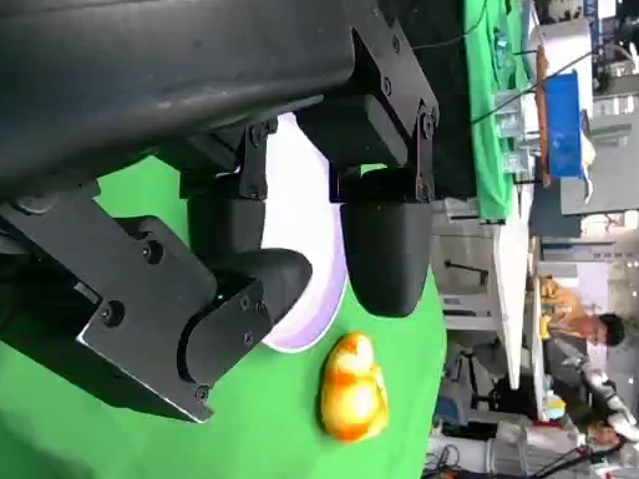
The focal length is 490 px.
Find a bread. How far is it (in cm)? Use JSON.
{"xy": [354, 386], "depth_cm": 45.6}
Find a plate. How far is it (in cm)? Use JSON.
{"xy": [305, 241], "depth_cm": 44.5}
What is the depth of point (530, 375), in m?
2.766
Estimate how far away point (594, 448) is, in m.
2.464
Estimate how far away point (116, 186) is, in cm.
26.5
